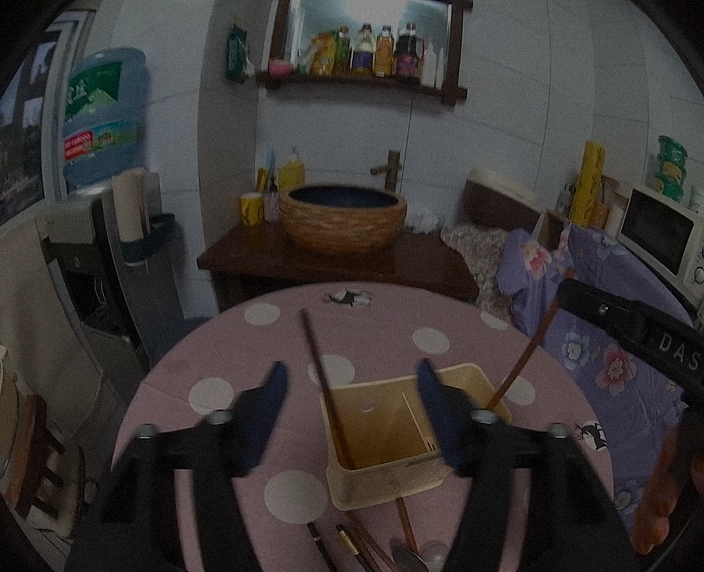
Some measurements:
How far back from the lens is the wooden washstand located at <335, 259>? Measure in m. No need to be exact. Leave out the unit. 0.71
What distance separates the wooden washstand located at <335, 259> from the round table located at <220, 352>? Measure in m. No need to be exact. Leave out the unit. 0.40
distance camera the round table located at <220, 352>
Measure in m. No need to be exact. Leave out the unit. 0.40
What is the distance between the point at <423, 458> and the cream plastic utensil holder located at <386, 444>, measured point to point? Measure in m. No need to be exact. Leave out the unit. 0.11
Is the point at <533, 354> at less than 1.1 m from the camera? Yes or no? yes
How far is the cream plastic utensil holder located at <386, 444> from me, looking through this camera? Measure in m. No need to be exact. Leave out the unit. 0.25
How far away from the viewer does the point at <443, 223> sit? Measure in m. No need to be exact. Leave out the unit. 0.95
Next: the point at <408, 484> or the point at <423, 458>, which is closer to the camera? point at <423, 458>
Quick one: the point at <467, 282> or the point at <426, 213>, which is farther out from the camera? point at <426, 213>
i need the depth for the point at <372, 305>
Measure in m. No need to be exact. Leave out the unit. 0.55
